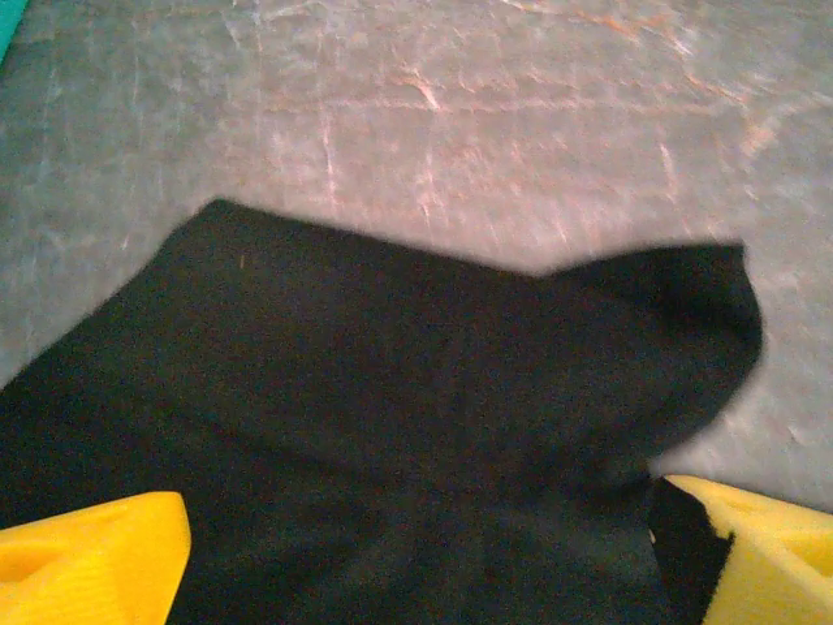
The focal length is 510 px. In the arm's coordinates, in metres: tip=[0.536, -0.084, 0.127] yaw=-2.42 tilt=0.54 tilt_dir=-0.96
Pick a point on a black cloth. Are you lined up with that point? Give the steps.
Black cloth: pixel (400, 435)
Going straight down, the gripper lands at: (401, 426)
Gap right in the image ≈ 0.000 m
Gap up in the image ≈ -0.004 m
Image right, in the arm's axes = (cos(yaw), sin(yaw)) = (cos(-2.42), sin(-2.42)) = (-0.751, -0.661)
Image up, in the arm's axes = (-sin(yaw), cos(yaw)) = (0.661, -0.751)
Move = gap right · image right + gap up · image up = 0.000 · (-0.751, -0.661) + (-0.004) · (0.661, -0.751) = (-0.003, 0.003) m
New position = tip + move = (0.536, -0.084) + (-0.003, 0.003) = (0.533, -0.081) m
Distance to move = √((-0.003)² + 0.003²) = 0.004 m
Lined up (within 0.02 m)? 0.004 < 0.02, so yes
